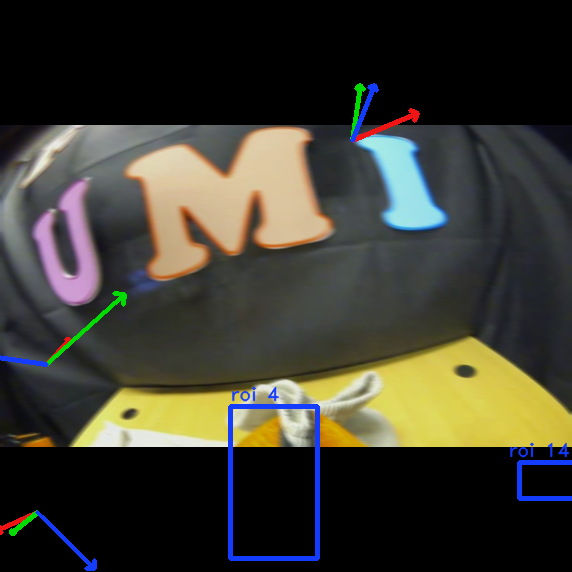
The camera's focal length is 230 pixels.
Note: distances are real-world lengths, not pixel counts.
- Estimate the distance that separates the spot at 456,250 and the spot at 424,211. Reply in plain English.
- ~13.9 centimeters
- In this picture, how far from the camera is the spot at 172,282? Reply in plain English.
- 45.0 centimeters from the camera.
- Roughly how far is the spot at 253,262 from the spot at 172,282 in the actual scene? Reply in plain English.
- Around 18.6 centimeters.
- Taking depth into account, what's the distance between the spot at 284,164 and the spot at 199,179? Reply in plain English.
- Straight line: 16.6 centimeters.
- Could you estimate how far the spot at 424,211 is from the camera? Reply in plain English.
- 41.5 centimeters or so.
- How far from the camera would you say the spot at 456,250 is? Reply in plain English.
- It's about 43.5 centimeters away.
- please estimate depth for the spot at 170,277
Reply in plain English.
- That's 44.4 centimeters.
